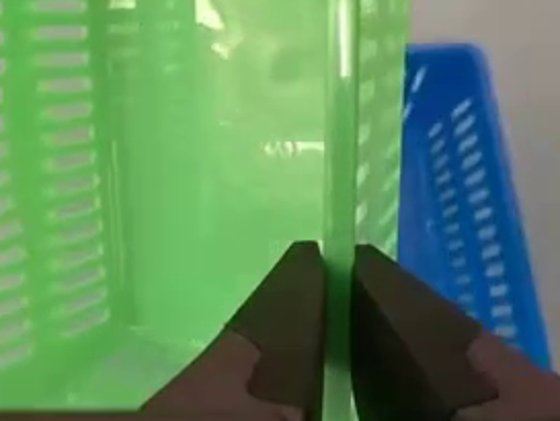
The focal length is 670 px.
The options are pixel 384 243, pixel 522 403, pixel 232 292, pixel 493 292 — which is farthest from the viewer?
pixel 493 292

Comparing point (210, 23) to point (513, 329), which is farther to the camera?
point (513, 329)

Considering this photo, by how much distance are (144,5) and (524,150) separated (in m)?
0.200

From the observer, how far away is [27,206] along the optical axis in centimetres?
17.5

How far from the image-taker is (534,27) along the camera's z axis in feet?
1.046

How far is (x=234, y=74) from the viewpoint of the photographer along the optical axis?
0.175 metres

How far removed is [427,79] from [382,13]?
15.2 cm

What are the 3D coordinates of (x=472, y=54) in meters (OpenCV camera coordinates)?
(0.073, -0.059, 0.249)

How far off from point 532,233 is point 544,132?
4.8 cm

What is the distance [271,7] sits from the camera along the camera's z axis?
16.8 cm

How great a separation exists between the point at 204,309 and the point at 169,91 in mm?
63

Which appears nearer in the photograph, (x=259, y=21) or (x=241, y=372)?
(x=241, y=372)

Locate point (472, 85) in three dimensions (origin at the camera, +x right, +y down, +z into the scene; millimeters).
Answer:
(74, -48, 253)

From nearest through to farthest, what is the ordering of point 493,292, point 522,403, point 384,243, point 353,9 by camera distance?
point 522,403 < point 353,9 < point 384,243 < point 493,292

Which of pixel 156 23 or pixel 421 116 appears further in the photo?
pixel 421 116

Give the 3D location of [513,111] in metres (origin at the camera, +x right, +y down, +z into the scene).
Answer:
(0.110, -0.047, 0.310)

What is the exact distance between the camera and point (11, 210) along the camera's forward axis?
0.560 ft

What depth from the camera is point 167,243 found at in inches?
7.59

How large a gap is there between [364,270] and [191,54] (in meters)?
0.104

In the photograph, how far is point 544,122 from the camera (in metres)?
0.310

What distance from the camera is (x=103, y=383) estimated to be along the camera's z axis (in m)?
0.189

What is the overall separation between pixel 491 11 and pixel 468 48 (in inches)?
3.34

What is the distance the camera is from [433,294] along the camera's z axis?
86mm
